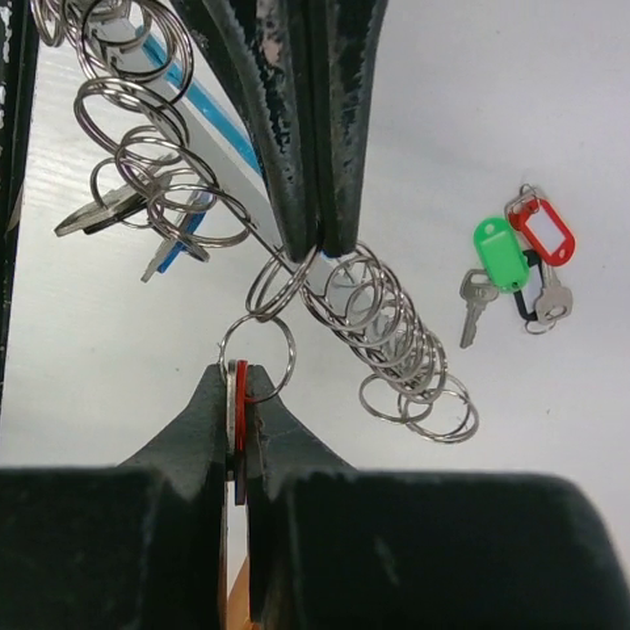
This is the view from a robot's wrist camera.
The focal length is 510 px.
Estimate the red-tagged key near x=529, y=213's real width, not how big it looks in the image. Tell me briefly. 23 mm wide.
Check the length of the green tag near x=495, y=236. Tell me briefly. 48 mm end to end.
How far is the red-tagged key near x=529, y=213 to the silver key near x=553, y=305? Tell me briefly. That's roughly 65 mm.
Do you know how wide the green tag near x=495, y=236 is? Tell me briefly. I'd put it at 23 mm.
